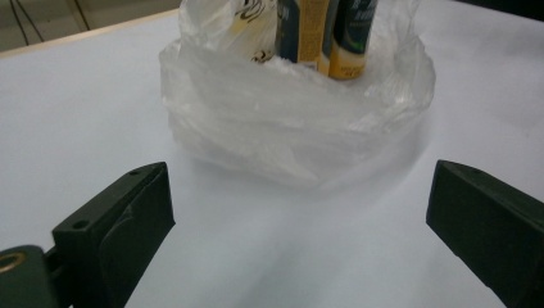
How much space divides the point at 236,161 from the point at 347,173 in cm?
8.7

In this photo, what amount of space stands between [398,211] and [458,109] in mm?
155

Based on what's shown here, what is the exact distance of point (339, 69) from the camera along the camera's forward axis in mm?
305

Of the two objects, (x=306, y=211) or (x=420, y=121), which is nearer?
(x=306, y=211)

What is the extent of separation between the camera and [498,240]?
69mm

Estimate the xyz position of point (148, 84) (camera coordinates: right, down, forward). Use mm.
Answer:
(-132, -75, 295)

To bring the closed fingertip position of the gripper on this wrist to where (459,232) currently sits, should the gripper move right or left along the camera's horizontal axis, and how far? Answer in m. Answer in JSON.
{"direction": "right", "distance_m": 0.045}

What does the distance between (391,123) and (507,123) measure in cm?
11.7

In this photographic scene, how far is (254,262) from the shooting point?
0.17m

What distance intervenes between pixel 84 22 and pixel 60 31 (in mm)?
111

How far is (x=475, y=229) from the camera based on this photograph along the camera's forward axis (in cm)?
7.5

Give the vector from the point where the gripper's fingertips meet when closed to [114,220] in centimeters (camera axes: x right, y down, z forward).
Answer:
(-4.7, 0.8, -4.7)

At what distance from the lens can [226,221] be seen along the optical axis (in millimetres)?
188

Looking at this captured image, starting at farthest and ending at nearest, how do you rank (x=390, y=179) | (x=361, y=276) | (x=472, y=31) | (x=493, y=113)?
(x=472, y=31), (x=493, y=113), (x=390, y=179), (x=361, y=276)

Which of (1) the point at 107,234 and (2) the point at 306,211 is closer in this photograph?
(1) the point at 107,234

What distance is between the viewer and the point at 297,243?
0.18 m

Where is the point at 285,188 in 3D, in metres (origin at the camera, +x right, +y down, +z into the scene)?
(0.010, 0.025, 0.208)

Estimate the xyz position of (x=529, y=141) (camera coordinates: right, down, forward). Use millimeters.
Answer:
(231, -11, 249)

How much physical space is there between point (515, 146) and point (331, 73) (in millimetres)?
183

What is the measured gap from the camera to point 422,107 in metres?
0.28

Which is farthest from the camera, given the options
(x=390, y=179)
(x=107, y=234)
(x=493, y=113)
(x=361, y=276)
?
(x=493, y=113)

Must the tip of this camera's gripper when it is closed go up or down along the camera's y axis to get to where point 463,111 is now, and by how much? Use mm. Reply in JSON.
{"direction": "up", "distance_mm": 51}

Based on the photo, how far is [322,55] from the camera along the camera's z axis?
0.879ft

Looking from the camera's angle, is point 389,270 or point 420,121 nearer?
point 389,270

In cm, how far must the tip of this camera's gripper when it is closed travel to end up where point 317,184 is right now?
10.1

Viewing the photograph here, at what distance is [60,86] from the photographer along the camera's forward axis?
11.24 inches

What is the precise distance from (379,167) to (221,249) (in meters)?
0.14
